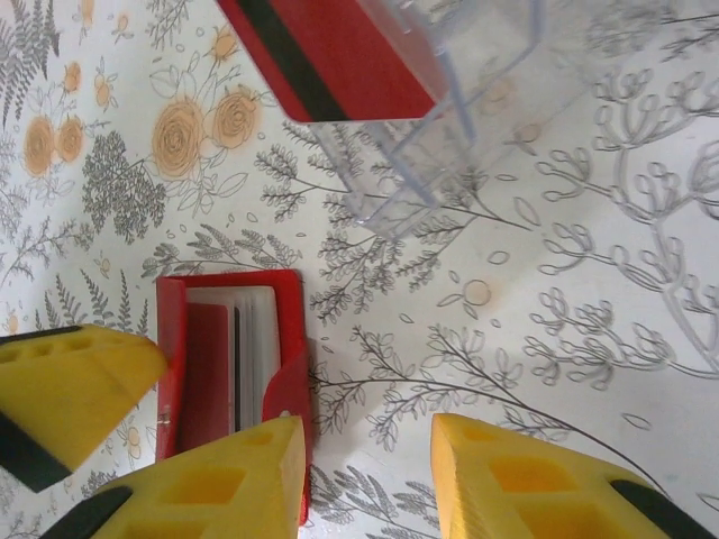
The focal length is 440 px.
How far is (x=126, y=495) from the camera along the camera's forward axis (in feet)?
0.202

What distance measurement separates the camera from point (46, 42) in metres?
0.293

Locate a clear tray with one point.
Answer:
[427, 167]

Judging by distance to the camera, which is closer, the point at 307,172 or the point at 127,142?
the point at 307,172

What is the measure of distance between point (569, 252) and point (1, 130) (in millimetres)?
399

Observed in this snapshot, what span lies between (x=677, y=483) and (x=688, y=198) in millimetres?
79

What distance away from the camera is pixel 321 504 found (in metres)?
0.180

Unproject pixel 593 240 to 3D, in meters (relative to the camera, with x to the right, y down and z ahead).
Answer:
(0.069, -0.008, 0.131)

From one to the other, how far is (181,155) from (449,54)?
14.4cm

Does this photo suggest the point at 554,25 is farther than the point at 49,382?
No

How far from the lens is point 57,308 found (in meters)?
0.286

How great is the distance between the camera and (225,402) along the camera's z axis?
0.577ft

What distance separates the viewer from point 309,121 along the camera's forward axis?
0.335ft

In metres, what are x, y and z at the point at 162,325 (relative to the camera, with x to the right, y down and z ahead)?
(-0.089, 0.025, 0.194)

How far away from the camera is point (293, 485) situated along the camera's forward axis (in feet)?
0.264

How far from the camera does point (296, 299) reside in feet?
0.597

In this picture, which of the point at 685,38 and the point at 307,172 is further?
the point at 307,172

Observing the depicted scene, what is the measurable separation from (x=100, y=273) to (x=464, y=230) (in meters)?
0.222
